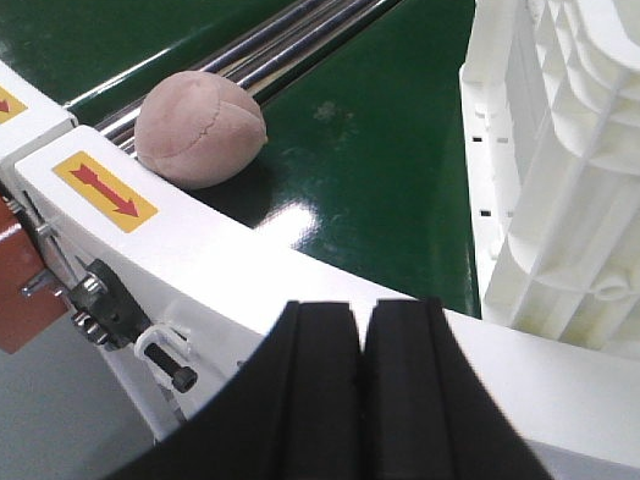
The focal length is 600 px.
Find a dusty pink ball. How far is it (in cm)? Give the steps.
Location: (203, 127)
Edge pixels: (147, 96), (248, 164)
Span in the image = √((248 − 147)² + (164 − 96)²) = 122 px
Real span ≈ 8.1 cm
Depth = focal length × real span ÷ span in the image = 600 × 8.1 ÷ 122 = 39.8 cm
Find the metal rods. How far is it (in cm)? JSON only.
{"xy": [327, 10], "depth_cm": 60.7}
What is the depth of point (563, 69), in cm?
25.6
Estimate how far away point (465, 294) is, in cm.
39.8
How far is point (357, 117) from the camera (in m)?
0.509
